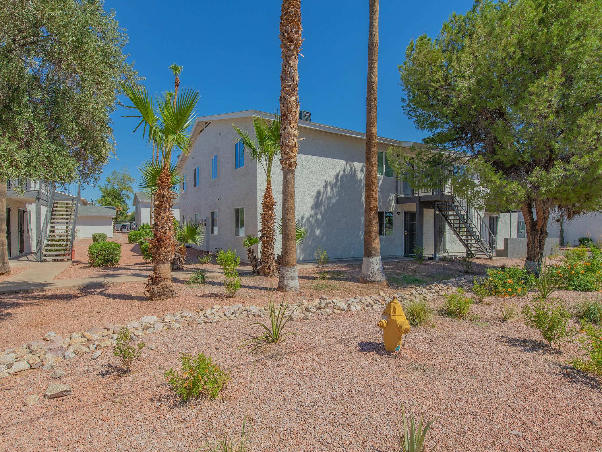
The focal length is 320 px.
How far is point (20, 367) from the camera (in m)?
3.850
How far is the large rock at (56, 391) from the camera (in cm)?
329.9
